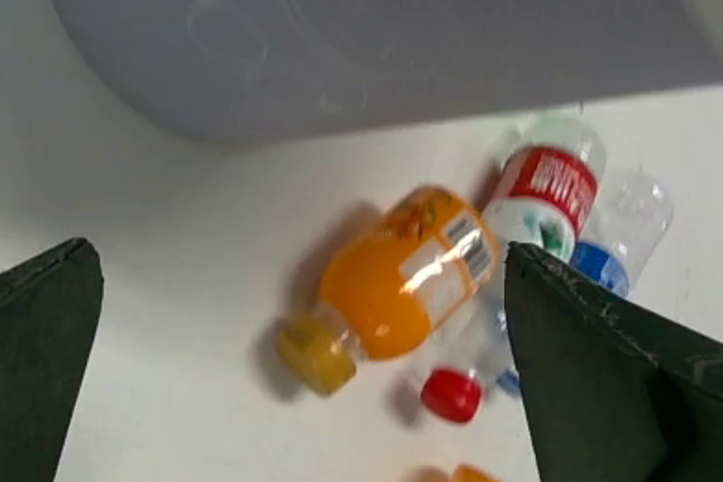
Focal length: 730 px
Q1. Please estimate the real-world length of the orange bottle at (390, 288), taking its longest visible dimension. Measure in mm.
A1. 121 mm

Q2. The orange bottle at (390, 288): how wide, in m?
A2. 0.060 m

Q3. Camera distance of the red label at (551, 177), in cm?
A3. 47.2 cm

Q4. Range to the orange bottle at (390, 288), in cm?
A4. 35.3 cm

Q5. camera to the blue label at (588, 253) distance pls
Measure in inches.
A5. 19.4 in

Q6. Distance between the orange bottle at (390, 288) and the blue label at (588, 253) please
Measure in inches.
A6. 8.0 in

